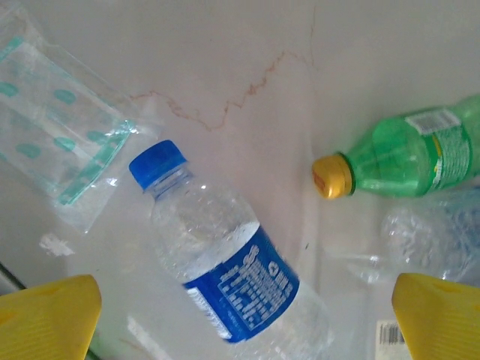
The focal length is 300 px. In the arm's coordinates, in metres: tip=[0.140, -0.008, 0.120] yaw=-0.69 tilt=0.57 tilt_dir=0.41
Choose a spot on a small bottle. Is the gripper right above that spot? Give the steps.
Small bottle: pixel (212, 244)
Going straight down, the gripper lands at: (214, 255)
Error right in the image ~ 0.000 m
Error up in the image ~ 0.005 m
Image right, in the arm's axes = (cos(yaw), sin(yaw)) = (cos(-0.69), sin(-0.69)) = (0.771, -0.637)
Image up, in the arm's axes = (-sin(yaw), cos(yaw)) = (0.637, 0.771)
Move = error right * image right + error up * image up = 0.000 * (0.771, -0.637) + 0.005 * (0.637, 0.771) = (0.003, 0.004) m
Goal = tip + move = (0.140, -0.008) + (0.003, 0.004) = (0.143, -0.004) m
Distance to move = sqrt(0.003**2 + 0.004**2) = 0.005 m
Lined up (within 0.02 m)? 0.005 < 0.02, so yes
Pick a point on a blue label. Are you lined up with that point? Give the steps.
Blue label: pixel (249, 290)
Going straight down, the gripper lands at: (214, 255)
Error right in the image ~ 0.018 m
Error up in the image ~ -0.019 m
Image right, in the arm's axes = (cos(yaw), sin(yaw)) = (cos(-0.69), sin(-0.69)) = (0.771, -0.637)
Image up, in the arm's axes = (-sin(yaw), cos(yaw)) = (0.637, 0.771)
Move = error right * image right + error up * image up = 0.018 * (0.771, -0.637) + (-0.019) * (0.637, 0.771) = (0.002, -0.026) m
Goal = tip + move = (0.140, -0.008) + (0.002, -0.026) = (0.142, -0.034) m
Distance to move = sqrt(0.002**2 + (-0.026)**2) = 0.026 m
Lined up (within 0.02 m)? 0.026 >= 0.02, so no
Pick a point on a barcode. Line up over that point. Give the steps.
Barcode: pixel (196, 295)
Going straight down, the gripper lands at: (214, 255)
Error right in the image ~ -0.008 m
Error up in the image ~ -0.022 m
Image right, in the arm's axes = (cos(yaw), sin(yaw)) = (cos(-0.69), sin(-0.69)) = (0.771, -0.637)
Image up, in the arm's axes = (-sin(yaw), cos(yaw)) = (0.637, 0.771)
Move = error right * image right + error up * image up = -0.008 * (0.771, -0.637) + (-0.022) * (0.637, 0.771) = (-0.020, -0.012) m
Goal = tip + move = (0.140, -0.008) + (-0.020, -0.012) = (0.120, -0.020) m
Distance to move = sqrt((-0.020)**2 + (-0.012)**2) = 0.023 m
Lined up before the move (within 0.02 m)? 0.023 >= 0.02, so no
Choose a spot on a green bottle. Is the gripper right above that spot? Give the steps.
Green bottle: pixel (417, 153)
Going straight down, the gripper lands at: (214, 255)
Error right in the image ~ 0.129 m
Error up in the image ~ 0.054 m
Image right, in the arm's axes = (cos(yaw), sin(yaw)) = (cos(-0.69), sin(-0.69)) = (0.771, -0.637)
Image up, in the arm's axes = (-sin(yaw), cos(yaw)) = (0.637, 0.771)
Move = error right * image right + error up * image up = 0.129 * (0.771, -0.637) + 0.054 * (0.637, 0.771) = (0.134, -0.041) m
Goal = tip + move = (0.140, -0.008) + (0.134, -0.041) = (0.274, -0.049) m
Distance to move = sqrt(0.134**2 + (-0.041)**2) = 0.140 m
Lined up (within 0.02 m)? 0.140 >= 0.02, so no
